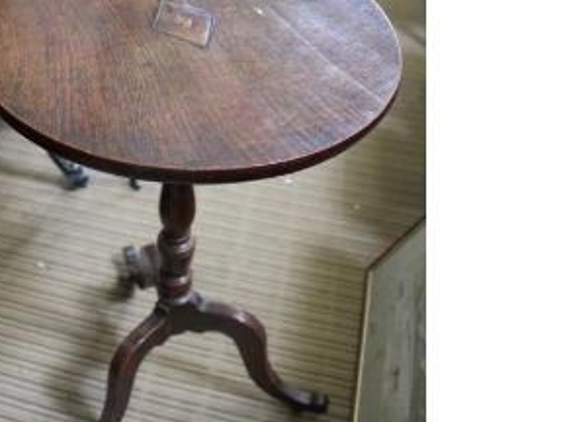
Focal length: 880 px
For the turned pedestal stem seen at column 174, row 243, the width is 0.05 m.
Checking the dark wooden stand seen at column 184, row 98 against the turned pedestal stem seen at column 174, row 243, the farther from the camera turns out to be the turned pedestal stem.
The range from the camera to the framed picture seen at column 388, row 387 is 1.40 m.
